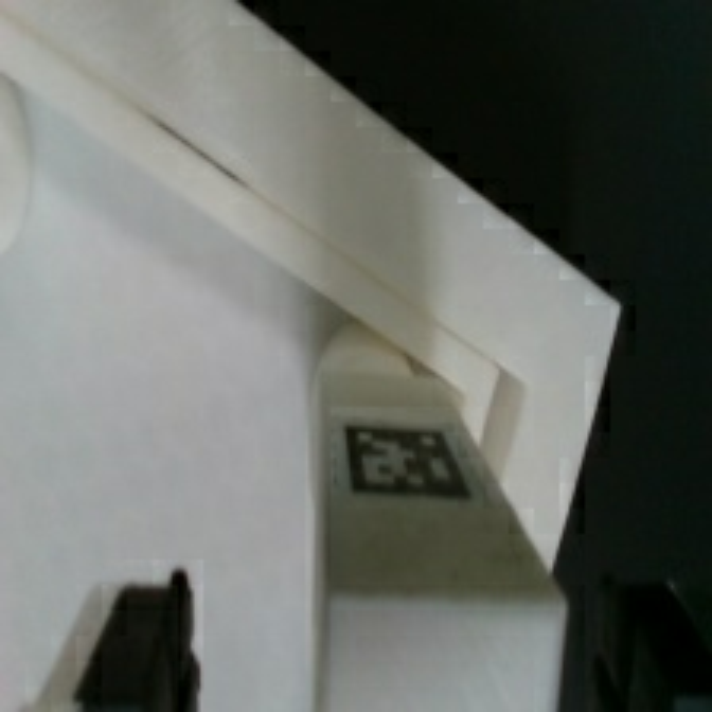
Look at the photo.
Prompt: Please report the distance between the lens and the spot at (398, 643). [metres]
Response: 0.070 metres

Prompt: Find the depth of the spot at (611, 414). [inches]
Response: 6.7 inches

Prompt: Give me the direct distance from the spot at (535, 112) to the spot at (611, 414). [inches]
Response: 2.5 inches

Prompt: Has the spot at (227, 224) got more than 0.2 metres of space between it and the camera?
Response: nope

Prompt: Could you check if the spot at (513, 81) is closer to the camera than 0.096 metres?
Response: nope

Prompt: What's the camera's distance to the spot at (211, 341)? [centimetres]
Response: 15.0 centimetres

